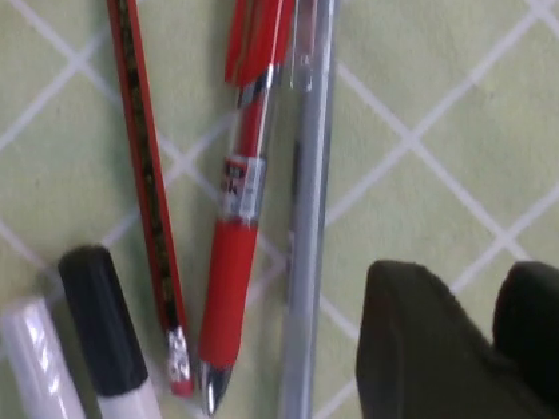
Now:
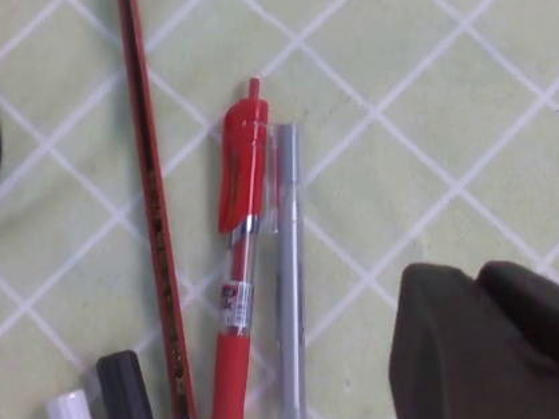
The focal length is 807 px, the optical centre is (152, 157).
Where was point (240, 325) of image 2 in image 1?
[246, 215]
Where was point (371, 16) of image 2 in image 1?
out of view
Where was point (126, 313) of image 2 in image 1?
[94, 191]
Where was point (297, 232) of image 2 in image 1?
[328, 86]
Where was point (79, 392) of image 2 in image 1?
[38, 301]
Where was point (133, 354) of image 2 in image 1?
[105, 252]
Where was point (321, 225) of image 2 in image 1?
[355, 70]
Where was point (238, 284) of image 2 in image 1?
[248, 161]
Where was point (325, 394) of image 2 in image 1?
[345, 279]
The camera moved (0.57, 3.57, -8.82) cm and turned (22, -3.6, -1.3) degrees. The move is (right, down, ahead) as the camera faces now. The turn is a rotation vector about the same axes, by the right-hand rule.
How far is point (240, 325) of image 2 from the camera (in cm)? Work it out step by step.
Same point in image 1: (246, 215)
Lens distortion: small
Corrected for the turn = (246, 215) rotated by (-22, 3.6, 1.3) degrees = (307, 558)
Disparity in y = 558 - 325 = 233 px
Pixels from centre = 558 - 157 = 401 px
Depth = (focal length · move down - pixels from centre · move ahead) / disparity = (807 · 3.57 - 401 · (-8.82)) / 233 = (2880.99 - (-3536.82)) / 233 = 6417.81 / 233 = 27.5 cm
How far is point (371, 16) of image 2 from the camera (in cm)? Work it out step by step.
Same point in image 1: out of view, so can't triangulate
Depth by eye ≈ 30.9 cm
